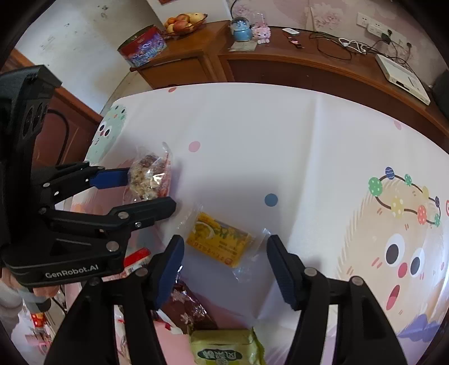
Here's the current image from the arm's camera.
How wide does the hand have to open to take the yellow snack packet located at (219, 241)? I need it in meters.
The yellow snack packet located at (219, 241) is roughly 0.029 meters across.
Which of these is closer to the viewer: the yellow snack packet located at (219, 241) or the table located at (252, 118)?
Looking at the yellow snack packet located at (219, 241) and the table located at (252, 118), the camera sits closer to the yellow snack packet.
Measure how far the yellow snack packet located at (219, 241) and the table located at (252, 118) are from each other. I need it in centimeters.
The real-world distance between the yellow snack packet located at (219, 241) and the table located at (252, 118) is approximately 11.5 centimeters.
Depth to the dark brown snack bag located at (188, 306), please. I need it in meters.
The dark brown snack bag located at (188, 306) sits 0.114 meters from the camera.
